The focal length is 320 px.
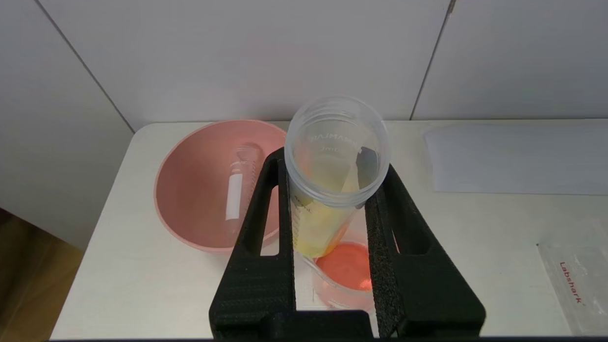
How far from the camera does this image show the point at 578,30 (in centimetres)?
32.6

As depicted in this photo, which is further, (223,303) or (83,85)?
(83,85)

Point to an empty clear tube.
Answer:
(236, 190)

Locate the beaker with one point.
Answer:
[332, 293]

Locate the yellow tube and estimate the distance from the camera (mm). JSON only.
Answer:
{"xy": [321, 215], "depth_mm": 111}

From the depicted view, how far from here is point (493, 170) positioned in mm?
385

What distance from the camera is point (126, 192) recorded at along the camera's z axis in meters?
0.392

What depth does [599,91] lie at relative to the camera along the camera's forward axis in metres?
0.392

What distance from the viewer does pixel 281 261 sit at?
7.8 cm

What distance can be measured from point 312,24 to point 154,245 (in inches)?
11.64

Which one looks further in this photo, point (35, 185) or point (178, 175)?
point (35, 185)

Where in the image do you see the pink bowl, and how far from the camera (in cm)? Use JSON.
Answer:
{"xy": [184, 200], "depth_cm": 34.0}

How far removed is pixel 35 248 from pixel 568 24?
1.663 metres

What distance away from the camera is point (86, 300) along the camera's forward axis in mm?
324

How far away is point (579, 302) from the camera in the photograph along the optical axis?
0.292m

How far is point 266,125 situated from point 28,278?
1350 millimetres

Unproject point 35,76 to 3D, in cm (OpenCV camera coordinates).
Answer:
(-32.5, -11.4, 37.3)

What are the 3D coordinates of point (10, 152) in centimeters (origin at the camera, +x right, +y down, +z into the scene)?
(-47.9, -3.0, 50.3)

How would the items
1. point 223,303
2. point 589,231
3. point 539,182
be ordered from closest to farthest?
point 223,303 → point 589,231 → point 539,182

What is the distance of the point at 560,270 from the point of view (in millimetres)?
309
